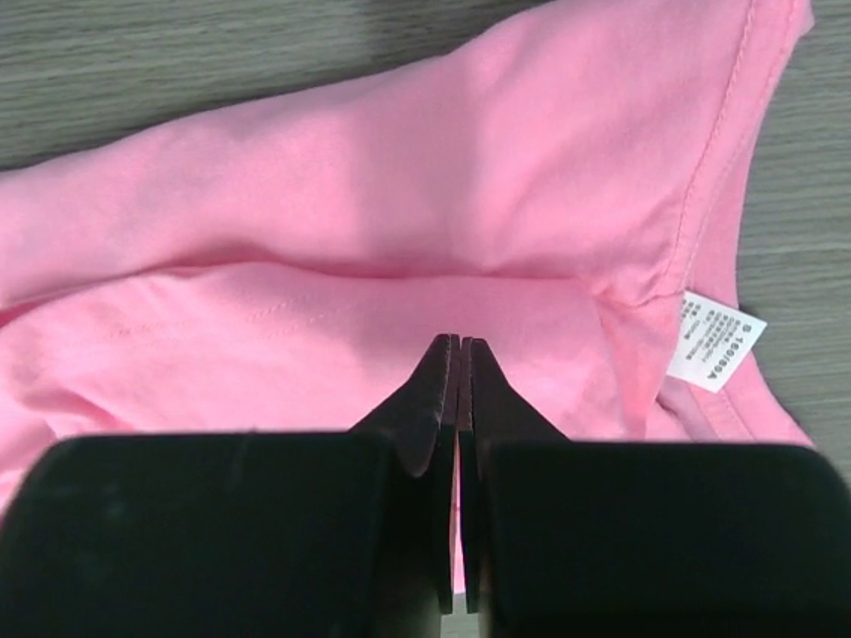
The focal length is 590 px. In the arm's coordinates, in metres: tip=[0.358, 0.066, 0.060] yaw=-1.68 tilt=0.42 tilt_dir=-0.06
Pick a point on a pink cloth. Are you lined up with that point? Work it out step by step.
Pink cloth: at (253, 264)
Spot straight below the gripper: (462, 318)
Offset right in the image ≈ -0.056 m
Offset up in the image ≈ 0.015 m
Image right, in the arm's axes = (cos(yaw), sin(yaw)) = (cos(-1.68), sin(-1.68)) = (-0.109, -0.994)
Image up, in the arm's axes = (-sin(yaw), cos(yaw)) = (0.994, -0.109)
Move = offset right × image right + offset up × image up = -0.056 × (-0.109, -0.994) + 0.015 × (0.994, -0.109) = (0.021, 0.054) m
Goal = tip + move = (0.358, 0.066) + (0.021, 0.054) = (0.379, 0.120) m
Length of the move = √(0.021² + 0.054²) = 0.058 m
Lined up (within 0.02 m)? 0.058 ≥ 0.02, so no
